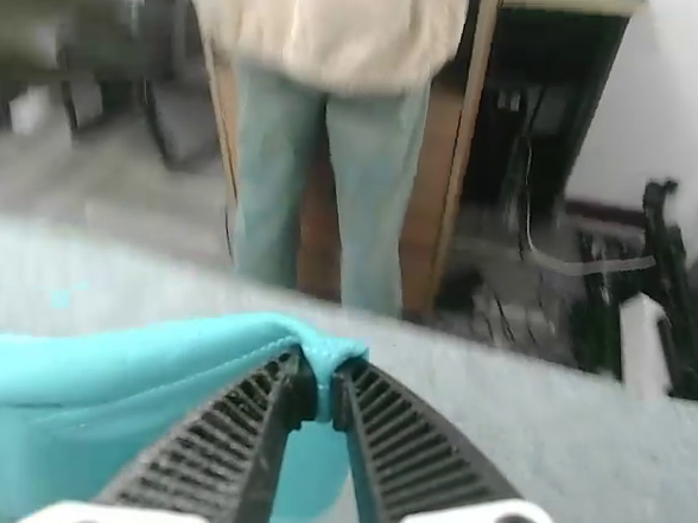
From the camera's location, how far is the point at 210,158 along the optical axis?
6.334 feet

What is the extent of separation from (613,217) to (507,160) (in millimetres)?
390

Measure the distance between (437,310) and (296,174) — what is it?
608mm

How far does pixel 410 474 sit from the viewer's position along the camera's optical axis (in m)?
0.087

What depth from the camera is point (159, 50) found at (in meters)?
1.781

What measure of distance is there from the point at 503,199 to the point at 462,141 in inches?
28.68

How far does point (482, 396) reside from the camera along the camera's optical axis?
1.274 feet

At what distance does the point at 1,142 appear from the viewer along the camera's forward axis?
2008 millimetres

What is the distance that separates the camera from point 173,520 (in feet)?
0.238

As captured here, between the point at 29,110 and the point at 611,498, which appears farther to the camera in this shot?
the point at 29,110

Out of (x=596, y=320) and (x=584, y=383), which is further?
(x=596, y=320)

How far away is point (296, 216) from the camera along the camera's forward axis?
3.665ft

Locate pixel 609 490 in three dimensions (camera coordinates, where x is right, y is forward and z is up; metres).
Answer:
(0.165, 0.343, -0.145)

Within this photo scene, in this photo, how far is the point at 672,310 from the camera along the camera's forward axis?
1.227 meters

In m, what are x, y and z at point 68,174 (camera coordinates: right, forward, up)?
(-0.966, 1.866, 0.298)

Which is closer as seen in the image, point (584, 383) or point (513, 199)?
point (584, 383)

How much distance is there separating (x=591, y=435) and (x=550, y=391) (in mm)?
39
